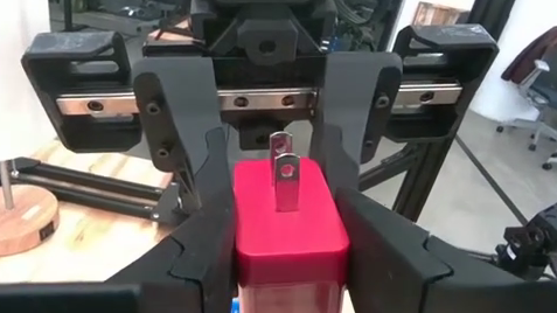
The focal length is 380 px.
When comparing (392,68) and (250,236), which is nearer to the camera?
(250,236)

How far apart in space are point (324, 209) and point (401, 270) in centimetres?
3.5

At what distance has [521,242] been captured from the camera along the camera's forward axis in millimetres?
695

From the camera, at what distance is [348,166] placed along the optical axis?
5.02 inches

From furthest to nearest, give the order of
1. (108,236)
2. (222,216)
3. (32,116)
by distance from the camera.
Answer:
(108,236), (32,116), (222,216)

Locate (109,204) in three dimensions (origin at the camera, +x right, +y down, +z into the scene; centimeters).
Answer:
(-31.2, 8.9, 68.2)

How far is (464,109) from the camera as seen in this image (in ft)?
0.58

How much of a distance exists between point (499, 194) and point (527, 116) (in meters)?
1.82

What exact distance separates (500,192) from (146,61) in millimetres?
3296

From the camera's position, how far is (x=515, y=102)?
4188 mm

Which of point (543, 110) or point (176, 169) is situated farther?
point (543, 110)

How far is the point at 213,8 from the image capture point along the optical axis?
0.15m

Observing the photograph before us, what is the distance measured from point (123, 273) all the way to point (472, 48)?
0.492ft

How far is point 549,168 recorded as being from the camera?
358.9 cm

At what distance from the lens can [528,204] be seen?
9.458 ft

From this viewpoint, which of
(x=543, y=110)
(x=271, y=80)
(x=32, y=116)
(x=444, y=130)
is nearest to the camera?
(x=271, y=80)

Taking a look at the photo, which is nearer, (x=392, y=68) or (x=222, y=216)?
(x=222, y=216)

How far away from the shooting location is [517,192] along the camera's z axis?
9.919 ft

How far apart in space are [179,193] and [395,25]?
430.5 centimetres

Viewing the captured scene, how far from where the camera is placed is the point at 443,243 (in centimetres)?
7.3

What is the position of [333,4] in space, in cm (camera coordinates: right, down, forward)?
(2.3, -6.5, 16.0)

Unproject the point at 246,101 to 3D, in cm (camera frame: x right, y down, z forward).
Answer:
(-1.4, -2.4, 16.3)

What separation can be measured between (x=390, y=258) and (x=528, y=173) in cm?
393.9
